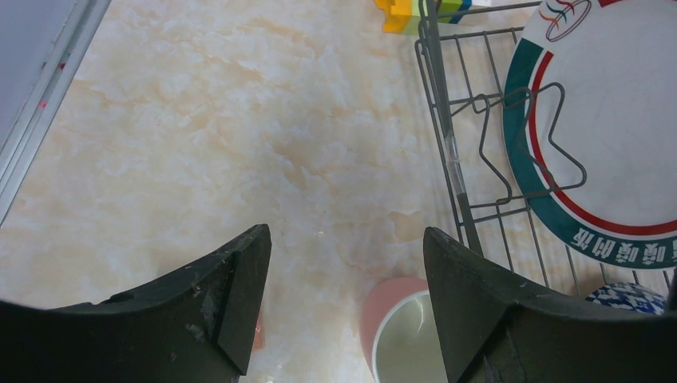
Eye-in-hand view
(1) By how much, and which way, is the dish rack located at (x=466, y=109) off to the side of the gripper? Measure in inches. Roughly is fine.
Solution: Right: 5 inches
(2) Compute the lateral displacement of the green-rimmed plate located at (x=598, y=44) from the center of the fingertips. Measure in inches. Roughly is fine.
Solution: Right: 7 inches
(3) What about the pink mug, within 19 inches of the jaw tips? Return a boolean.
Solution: True
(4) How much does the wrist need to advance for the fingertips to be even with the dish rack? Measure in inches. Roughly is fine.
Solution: 8 inches
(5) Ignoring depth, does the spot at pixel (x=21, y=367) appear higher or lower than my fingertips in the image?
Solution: Lower
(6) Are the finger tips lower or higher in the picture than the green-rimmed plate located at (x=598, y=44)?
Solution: Lower
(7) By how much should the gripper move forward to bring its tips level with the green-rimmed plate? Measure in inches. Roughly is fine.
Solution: 6 inches
